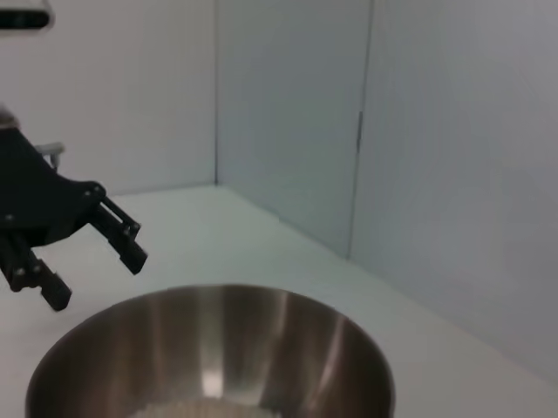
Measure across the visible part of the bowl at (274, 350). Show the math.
Actual span: about 21.9 cm
Opposite edges: (48, 351), (380, 351)
Apparent span = 380 - 48 = 332 px
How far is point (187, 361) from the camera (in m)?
0.43
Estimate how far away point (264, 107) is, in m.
0.85
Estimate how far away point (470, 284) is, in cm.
55.5
